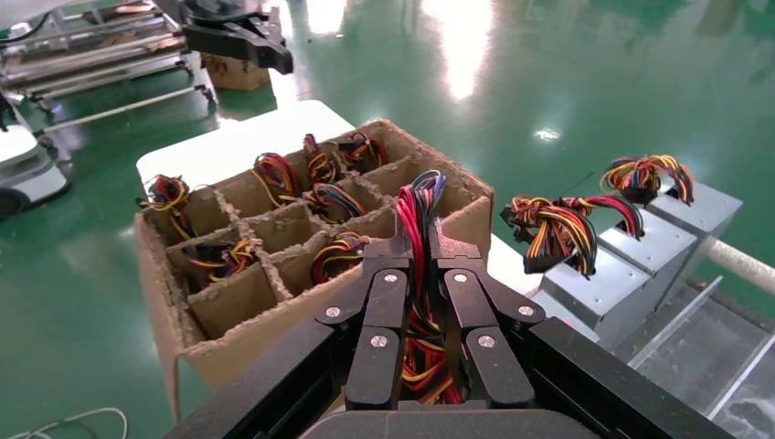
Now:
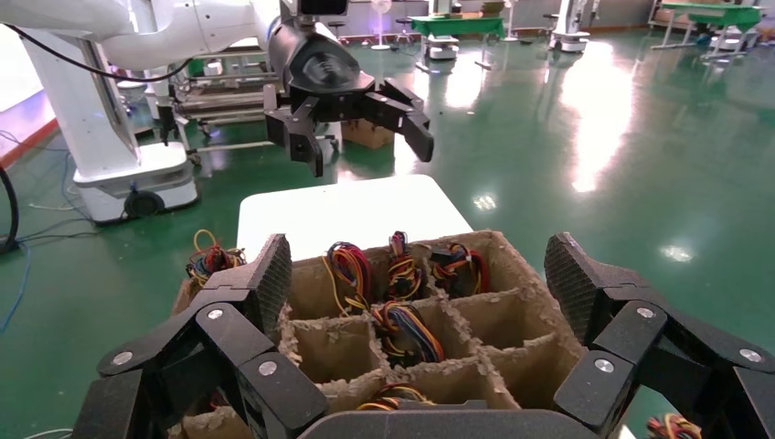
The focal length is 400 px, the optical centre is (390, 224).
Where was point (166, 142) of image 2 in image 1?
[4, 126]
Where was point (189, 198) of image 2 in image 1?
[58, 185]
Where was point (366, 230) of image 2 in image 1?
hidden
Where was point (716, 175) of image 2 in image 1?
[561, 56]
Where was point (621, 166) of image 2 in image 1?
[485, 63]
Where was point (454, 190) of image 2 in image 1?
[343, 111]
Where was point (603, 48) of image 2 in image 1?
out of view
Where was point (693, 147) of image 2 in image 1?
[541, 34]
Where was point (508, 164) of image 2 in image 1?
[387, 80]
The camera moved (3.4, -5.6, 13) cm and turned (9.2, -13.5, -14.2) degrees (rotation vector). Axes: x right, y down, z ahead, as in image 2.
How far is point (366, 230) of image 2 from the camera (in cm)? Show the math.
In image 1: hidden, so can't triangulate
Estimated depth ~ 100.8 cm
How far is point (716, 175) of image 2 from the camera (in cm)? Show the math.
In image 1: (561, 56)
Lens distortion: small
With the camera's turn undone = (561, 56) rotated by (-9.2, 13.5, 14.2) degrees = (709, 171)
Shift in x = 709 - 716 = -7 px, too small to triangulate
Estimated depth ~ 300.2 cm
